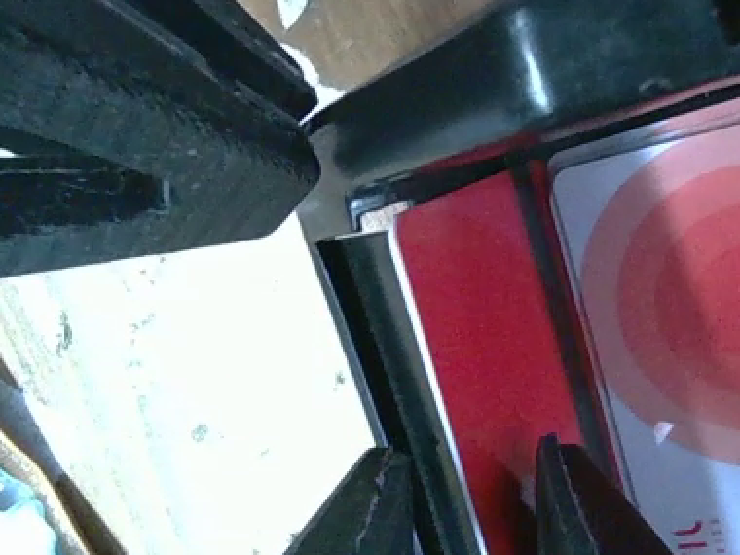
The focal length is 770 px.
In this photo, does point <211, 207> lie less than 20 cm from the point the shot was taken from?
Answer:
Yep.
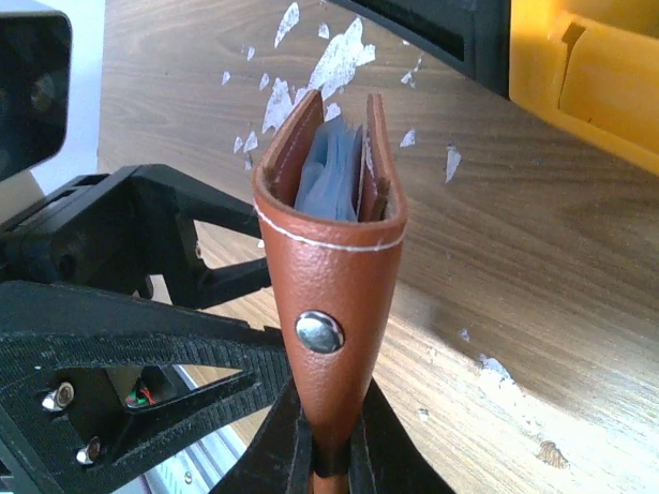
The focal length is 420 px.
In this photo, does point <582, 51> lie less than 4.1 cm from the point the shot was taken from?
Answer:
Nope.
